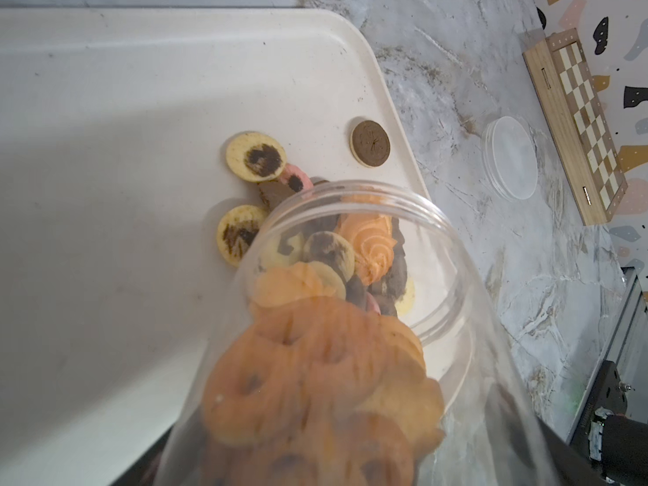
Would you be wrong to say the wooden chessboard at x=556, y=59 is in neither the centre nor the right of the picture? yes
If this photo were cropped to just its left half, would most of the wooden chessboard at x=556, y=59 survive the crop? no
